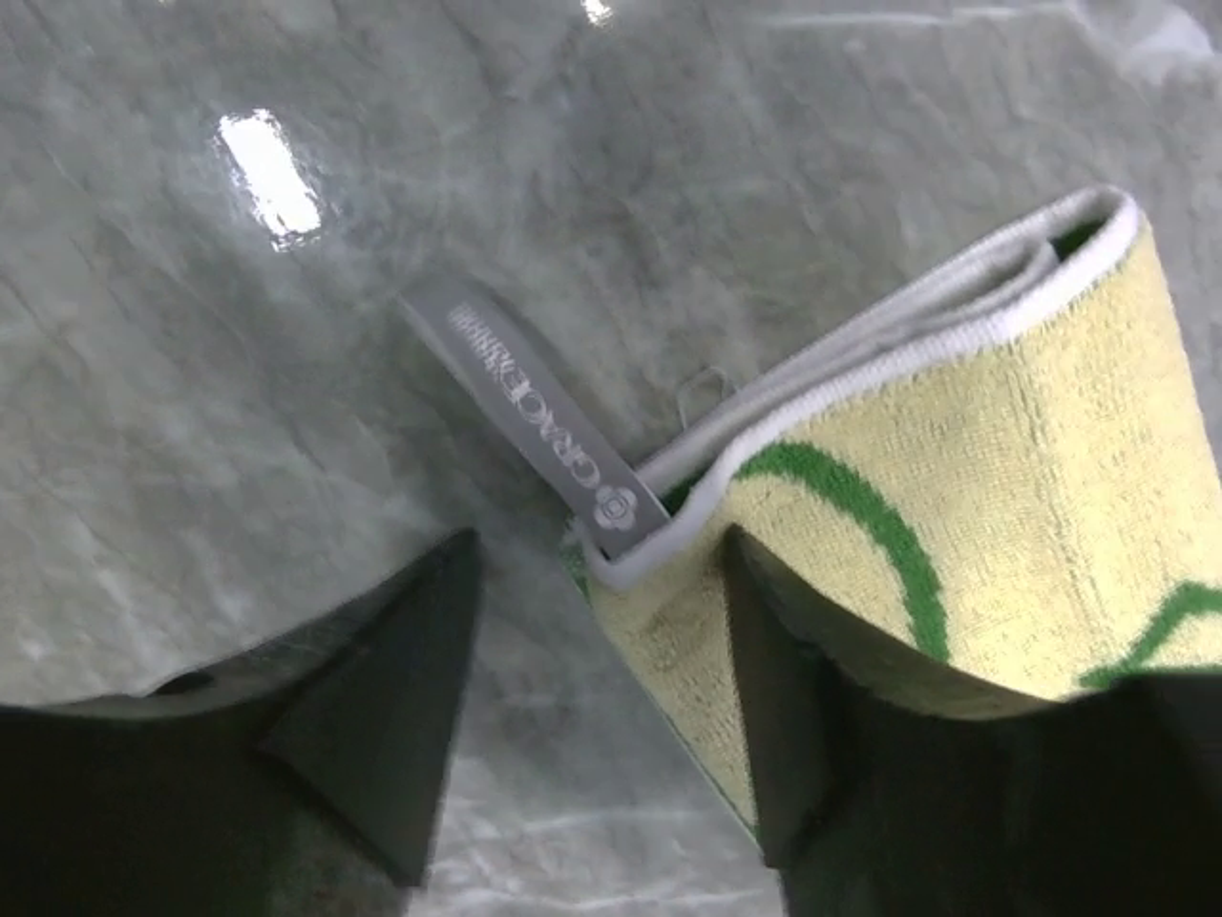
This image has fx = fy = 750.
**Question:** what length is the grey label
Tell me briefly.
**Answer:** Maybe 6.0 cm.

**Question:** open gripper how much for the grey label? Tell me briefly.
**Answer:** About 1.3 cm across.

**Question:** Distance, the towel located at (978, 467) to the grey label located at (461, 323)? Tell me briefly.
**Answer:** Roughly 9.8 cm in a straight line.

